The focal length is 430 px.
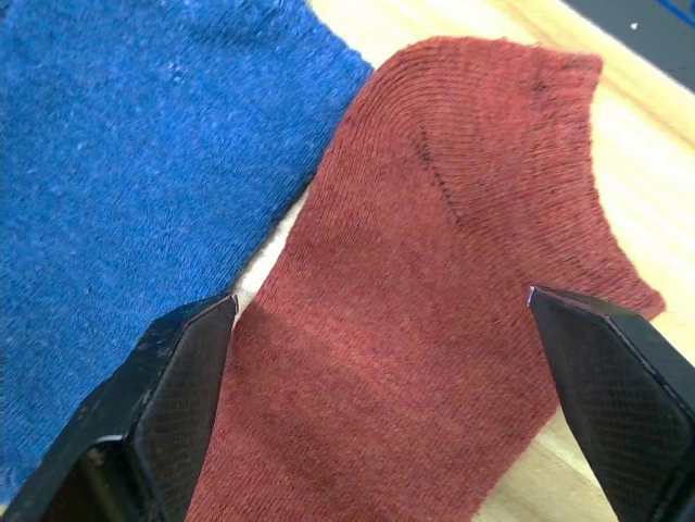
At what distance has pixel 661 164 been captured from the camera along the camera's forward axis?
113 millimetres

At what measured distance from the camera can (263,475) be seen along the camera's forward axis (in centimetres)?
10.4

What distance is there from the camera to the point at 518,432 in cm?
10.5

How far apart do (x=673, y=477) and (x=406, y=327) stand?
59mm

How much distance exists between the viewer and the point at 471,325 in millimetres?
106

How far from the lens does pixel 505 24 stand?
0.364ft

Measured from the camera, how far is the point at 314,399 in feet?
0.339

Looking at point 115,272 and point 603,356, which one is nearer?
point 603,356

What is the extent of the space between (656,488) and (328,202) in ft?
0.268

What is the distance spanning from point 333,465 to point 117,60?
0.372ft

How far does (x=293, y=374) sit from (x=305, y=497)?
0.100 ft

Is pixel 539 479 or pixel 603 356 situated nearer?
pixel 603 356

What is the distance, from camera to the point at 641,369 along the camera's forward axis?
0.065 metres

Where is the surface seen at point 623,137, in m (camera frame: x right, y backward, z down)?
(0.075, -0.113, -0.034)

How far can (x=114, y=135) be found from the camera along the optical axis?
0.343 ft

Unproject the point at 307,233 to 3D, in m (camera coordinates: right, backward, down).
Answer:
(-0.010, -0.105, -0.008)

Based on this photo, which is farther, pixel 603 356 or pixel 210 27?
pixel 210 27

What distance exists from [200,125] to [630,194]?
0.114 metres

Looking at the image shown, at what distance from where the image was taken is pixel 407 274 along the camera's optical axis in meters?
0.107

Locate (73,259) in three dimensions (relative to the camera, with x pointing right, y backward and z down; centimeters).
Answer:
(-6.8, -10.4, -0.1)

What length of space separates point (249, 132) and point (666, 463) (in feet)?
0.340
